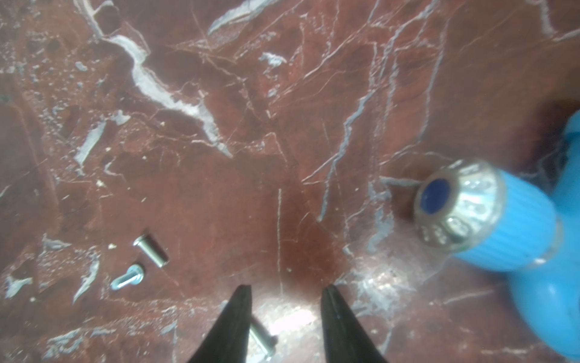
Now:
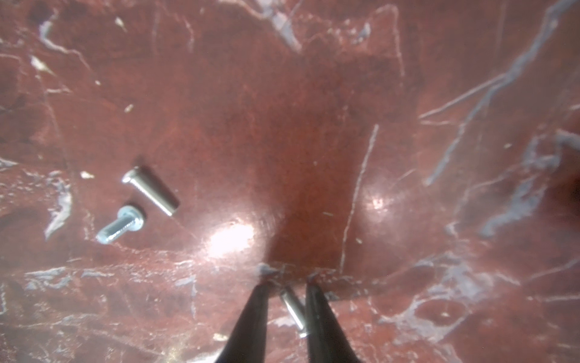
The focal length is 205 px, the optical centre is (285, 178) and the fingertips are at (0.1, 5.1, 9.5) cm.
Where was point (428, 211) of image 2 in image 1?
[327, 239]
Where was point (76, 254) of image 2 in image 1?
[91, 314]
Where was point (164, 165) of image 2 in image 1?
[160, 232]
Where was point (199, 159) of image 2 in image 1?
[181, 224]
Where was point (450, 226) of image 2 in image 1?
[345, 248]
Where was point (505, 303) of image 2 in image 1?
[415, 311]
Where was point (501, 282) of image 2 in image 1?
[402, 290]
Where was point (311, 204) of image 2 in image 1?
[252, 245]
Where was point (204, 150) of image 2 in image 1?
[184, 218]
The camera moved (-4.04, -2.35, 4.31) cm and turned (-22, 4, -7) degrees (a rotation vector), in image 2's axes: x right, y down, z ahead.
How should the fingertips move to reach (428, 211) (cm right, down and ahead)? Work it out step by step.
In image 1: (327, 239)
Lens distortion: small
Corrected for the turn = (327, 239) rotated by (22, -4, 7) degrees = (308, 162)
Disparity in x = 308 - 428 = -120 px
Pixels from centre = 308 - 285 = 23 px
Depth = (focal length · move right - pixels from centre · move ahead) / disparity = (205 · (-4.04) - 23 · 4.31) / (-120) = (-828.2 - 99.13) / (-120) = -927.33 / (-120) = 7.7 cm
Right of the camera = (x - centre x) · depth / focal length = (428 - 285) · 7.7 / 205 = 5.4 cm
Down from the camera = (y - centre y) · depth / focal length = (211 - 178) · 7.7 / 205 = 1.2 cm
Offset = (right, down, depth) - fingertips = (5.4, 1.2, 7.7) - (0.1, 5.1, 9.5) = (5.3, -3.9, -1.8) cm
Between the fingers? no
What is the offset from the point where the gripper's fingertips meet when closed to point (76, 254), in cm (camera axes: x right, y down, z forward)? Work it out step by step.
In image 1: (91, 314)
Lens distortion: small, but non-square pixels can throw off triangulation
Depth by eye ≈ 10.4 cm
Right of the camera ≈ -10.6 cm
Down from the camera ≈ 3.6 cm
Offset = (right, down, depth) - fingertips = (-10.6, 3.6, 10.4) - (0.1, 5.1, 9.5) = (-10.7, -1.5, 0.9) cm
Between the fingers? no
